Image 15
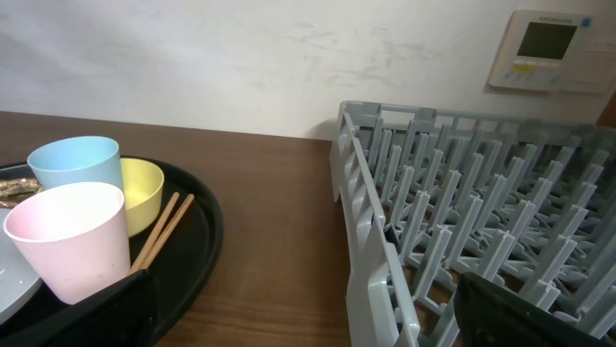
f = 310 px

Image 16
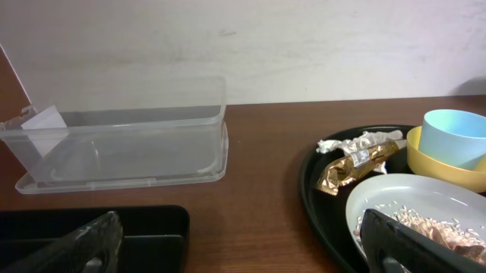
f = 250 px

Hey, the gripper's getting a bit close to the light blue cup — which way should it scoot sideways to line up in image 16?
right
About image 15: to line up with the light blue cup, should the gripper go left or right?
left
